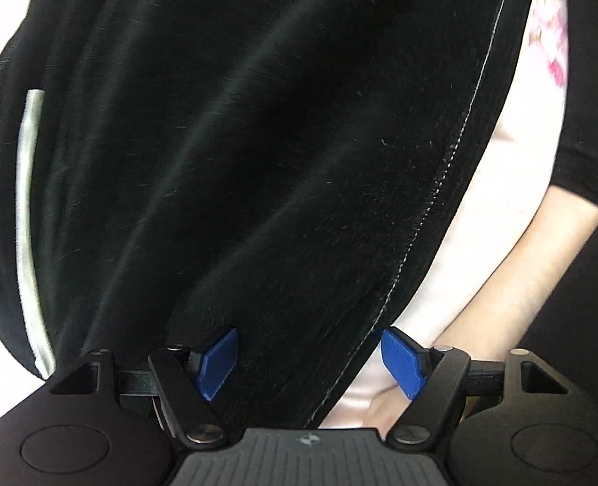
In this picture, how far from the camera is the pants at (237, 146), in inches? The depth is 5.9 in.
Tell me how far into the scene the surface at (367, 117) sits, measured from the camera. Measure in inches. The depth is 5.7 in.
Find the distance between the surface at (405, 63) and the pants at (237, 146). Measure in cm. It's about 8.5 cm.
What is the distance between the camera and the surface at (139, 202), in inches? Looks like 6.8 in.
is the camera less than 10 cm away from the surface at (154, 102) no
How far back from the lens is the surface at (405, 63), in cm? It's about 13.9 cm away.
